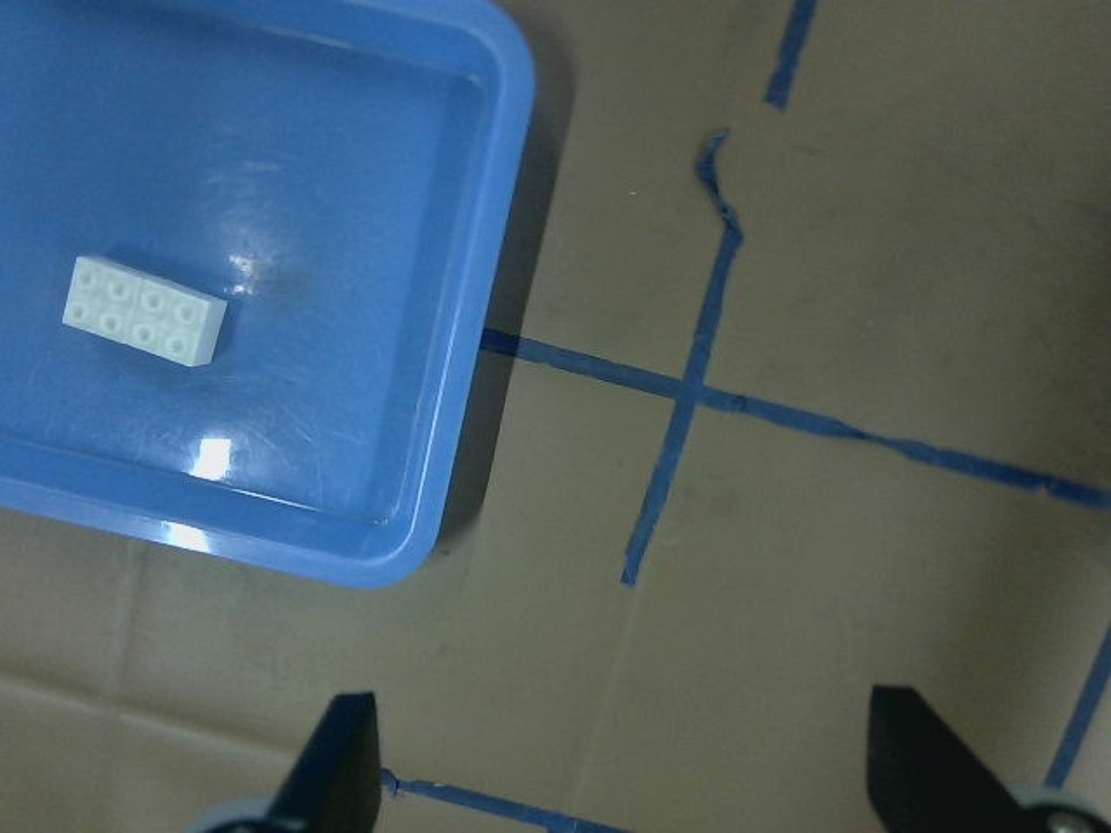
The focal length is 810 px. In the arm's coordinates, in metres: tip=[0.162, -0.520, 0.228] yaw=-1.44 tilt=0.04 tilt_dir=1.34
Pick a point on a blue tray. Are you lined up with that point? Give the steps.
Blue tray: at (299, 160)
Spot straight below the gripper: (605, 488)
Offset right in the picture ≈ -0.140 m
Offset up in the picture ≈ 0.159 m
Picture right, in the arm's axes = (cos(yaw), sin(yaw)) = (cos(-1.44), sin(-1.44)) = (0.130, -0.991)
Picture up, in the arm's axes = (-sin(yaw), cos(yaw)) = (0.991, 0.130)
Move = offset right × picture right + offset up × picture up = -0.140 × (0.130, -0.991) + 0.159 × (0.991, 0.130) = (0.139, 0.159) m
Goal = tip + move = (0.162, -0.520) + (0.139, 0.159) = (0.301, -0.361) m
Distance to move = √(0.139² + 0.159²) = 0.211 m
Lined up (within 0.02 m)? 0.211 ≥ 0.02, so no
